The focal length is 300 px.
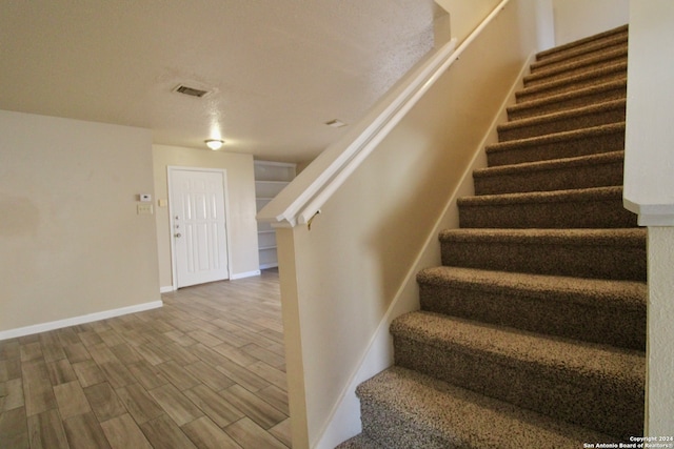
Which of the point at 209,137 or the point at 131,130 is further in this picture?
the point at 209,137

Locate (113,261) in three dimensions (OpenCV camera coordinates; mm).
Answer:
(-2650, 436, 3600)

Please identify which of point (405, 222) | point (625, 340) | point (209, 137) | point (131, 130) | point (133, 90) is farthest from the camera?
point (209, 137)

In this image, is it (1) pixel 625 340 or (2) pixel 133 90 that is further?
(2) pixel 133 90

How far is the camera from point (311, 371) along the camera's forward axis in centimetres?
106

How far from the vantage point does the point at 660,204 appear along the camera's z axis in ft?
1.58

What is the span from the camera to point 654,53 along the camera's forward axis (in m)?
1.04

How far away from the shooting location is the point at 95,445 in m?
1.46

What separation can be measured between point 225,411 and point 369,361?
3.13 ft

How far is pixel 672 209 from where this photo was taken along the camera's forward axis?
477 mm

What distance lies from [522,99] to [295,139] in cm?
326

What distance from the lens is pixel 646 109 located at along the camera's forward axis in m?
0.78

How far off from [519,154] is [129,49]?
2743 millimetres

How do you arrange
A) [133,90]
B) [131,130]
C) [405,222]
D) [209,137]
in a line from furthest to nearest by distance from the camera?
1. [209,137]
2. [131,130]
3. [133,90]
4. [405,222]

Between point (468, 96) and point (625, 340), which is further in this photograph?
point (468, 96)

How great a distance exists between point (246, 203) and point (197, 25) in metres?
4.12

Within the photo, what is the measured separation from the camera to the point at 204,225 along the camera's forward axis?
17.3 feet

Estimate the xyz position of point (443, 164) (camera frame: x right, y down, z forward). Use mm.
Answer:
(630, -354, 1791)

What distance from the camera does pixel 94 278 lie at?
11.4 feet

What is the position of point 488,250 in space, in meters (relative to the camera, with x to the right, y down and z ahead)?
(0.75, 0.13, 1.52)

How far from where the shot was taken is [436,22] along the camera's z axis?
2016 mm

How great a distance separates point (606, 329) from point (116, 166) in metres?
4.52

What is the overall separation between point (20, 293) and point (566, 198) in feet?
15.3
